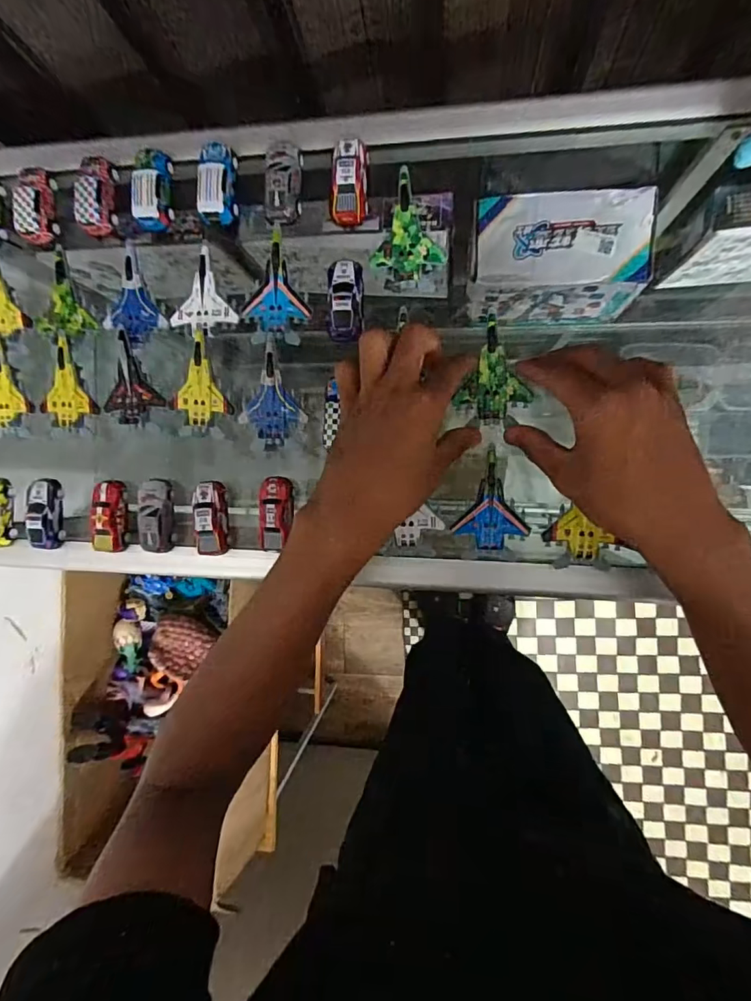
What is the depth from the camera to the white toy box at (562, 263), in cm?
53.4
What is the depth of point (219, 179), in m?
0.390
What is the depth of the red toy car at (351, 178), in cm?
38.4
